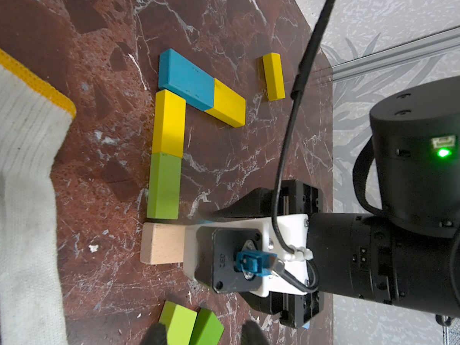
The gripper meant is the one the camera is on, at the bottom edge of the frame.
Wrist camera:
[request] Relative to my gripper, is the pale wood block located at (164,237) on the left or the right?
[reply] left
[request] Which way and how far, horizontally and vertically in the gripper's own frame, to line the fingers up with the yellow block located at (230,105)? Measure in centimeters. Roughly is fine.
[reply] 3 right, 4 up
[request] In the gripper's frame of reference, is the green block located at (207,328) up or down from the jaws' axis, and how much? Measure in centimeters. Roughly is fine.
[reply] 13 down
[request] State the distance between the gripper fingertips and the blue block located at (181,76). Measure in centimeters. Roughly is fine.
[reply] 19
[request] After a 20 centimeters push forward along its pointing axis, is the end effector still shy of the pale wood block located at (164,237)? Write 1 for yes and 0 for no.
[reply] 0
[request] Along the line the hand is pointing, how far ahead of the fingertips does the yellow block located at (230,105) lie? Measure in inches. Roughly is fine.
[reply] 9
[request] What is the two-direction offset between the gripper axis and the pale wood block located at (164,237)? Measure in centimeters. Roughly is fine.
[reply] 3 left, 4 down
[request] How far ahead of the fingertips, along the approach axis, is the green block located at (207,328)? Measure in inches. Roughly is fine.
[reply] 4
